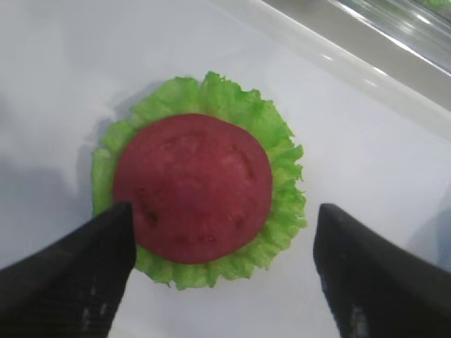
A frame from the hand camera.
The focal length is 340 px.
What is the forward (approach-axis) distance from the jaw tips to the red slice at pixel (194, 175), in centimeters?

5.0

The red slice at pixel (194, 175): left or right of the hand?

left

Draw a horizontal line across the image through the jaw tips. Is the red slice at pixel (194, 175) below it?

no

